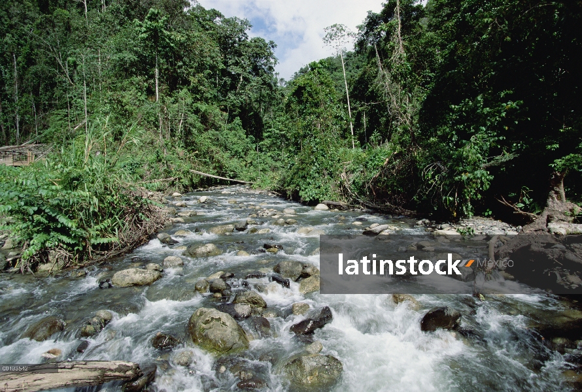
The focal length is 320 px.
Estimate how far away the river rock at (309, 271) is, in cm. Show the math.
Edges: (300, 271), (319, 271)
Physical span ≈ 33.2 cm
Span in pixels = 319 - 300 = 19 px
Depth = focal length × physical span / span in pixels = 320 × 33.2 / 19 = 559.2 cm
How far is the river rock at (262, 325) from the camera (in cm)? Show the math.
Edges: (261, 316), (262, 336)
Physical span ≈ 26.2 cm
Span in pixels = √((262 - 261)² + (336 - 316)²) = 20 px
Depth = focal length × physical span / span in pixels = 320 × 26.2 / 20 = 419.2 cm
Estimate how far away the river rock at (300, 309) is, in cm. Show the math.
Edges: (291, 308), (309, 308)
Physical span ≈ 26.2 cm
Span in pixels = 309 - 291 = 18 px
Depth = focal length × physical span / span in pixels = 320 × 26.2 / 18 = 465.8 cm
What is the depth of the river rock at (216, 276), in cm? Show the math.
Edges: (206, 279), (224, 272)
Physical span ≈ 33.7 cm
Span in pixels = √((224 - 206)² + (279 - 272)²) = 19 px
Depth = focal length × physical span / span in pixels = 320 × 33.7 / 19 = 567.6 cm
